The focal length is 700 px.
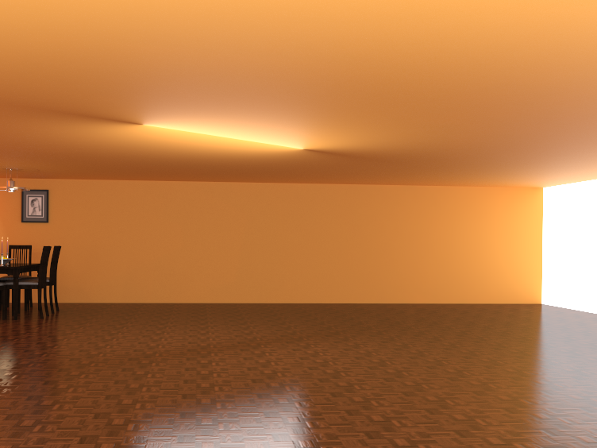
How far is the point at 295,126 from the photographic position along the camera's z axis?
5193 mm

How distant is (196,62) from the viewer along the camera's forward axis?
335cm

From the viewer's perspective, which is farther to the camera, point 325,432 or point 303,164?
point 303,164

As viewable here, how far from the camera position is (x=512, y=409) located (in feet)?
12.2

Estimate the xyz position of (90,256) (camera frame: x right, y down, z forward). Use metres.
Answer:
(-2.89, 0.45, 9.66)

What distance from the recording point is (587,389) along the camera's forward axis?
14.0 feet

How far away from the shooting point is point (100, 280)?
31.7 feet

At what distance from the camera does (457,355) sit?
5509 millimetres

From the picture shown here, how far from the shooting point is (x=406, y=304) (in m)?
10.1

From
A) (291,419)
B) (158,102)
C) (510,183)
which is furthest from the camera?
(510,183)

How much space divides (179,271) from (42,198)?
6.98ft

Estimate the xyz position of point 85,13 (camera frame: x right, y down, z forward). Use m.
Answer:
(-0.80, -0.79, 2.63)

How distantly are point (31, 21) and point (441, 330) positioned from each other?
539cm

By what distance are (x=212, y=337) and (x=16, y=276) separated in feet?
8.34

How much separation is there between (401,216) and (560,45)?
7.24m

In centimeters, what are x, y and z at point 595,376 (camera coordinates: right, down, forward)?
(195, 101, 470)

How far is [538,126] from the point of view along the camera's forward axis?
204 inches

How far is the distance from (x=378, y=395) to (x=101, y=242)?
6560 millimetres

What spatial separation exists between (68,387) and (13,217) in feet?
20.2

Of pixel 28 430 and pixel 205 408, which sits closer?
pixel 28 430

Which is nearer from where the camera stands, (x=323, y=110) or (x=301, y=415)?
(x=301, y=415)

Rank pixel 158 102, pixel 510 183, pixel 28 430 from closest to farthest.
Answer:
pixel 28 430 → pixel 158 102 → pixel 510 183

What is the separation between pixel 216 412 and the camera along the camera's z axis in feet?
11.5
